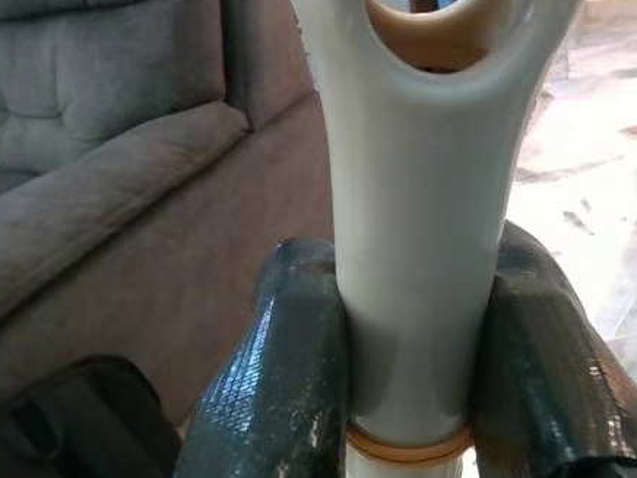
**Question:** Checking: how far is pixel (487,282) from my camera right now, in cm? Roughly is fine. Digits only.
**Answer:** 8

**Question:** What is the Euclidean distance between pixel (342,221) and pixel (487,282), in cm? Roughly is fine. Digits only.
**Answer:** 2

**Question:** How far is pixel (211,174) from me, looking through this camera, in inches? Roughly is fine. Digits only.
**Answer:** 37

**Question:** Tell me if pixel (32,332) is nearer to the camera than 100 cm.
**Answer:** yes

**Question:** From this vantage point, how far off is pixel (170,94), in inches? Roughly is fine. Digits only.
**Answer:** 37

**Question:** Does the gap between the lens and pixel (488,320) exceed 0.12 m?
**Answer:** no

